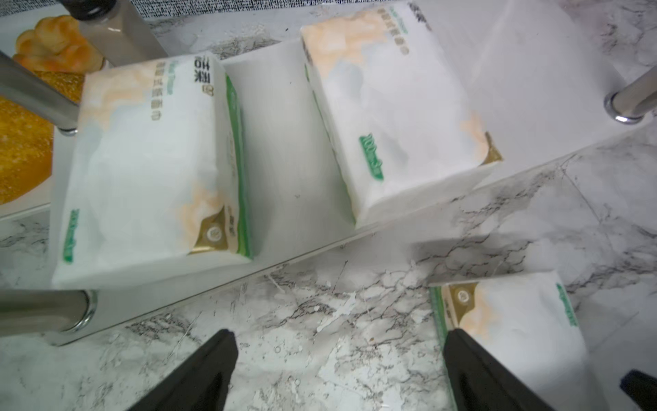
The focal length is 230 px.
Q: Give the straight-line distance between the outer white pack at (154, 219) and the tool tip.
A) 0.107 m
B) 0.189 m
C) 0.061 m
A: A
Q: What offset, measured in the gripper's frame, separates the fingertips from the bottle at (115, 29)?
A) right 0.209 m, down 0.132 m, forward 0.206 m
B) left 0.209 m, down 0.132 m, forward 0.206 m
C) right 0.209 m, up 0.132 m, forward 0.206 m
D) left 0.209 m, up 0.132 m, forward 0.206 m
A: D
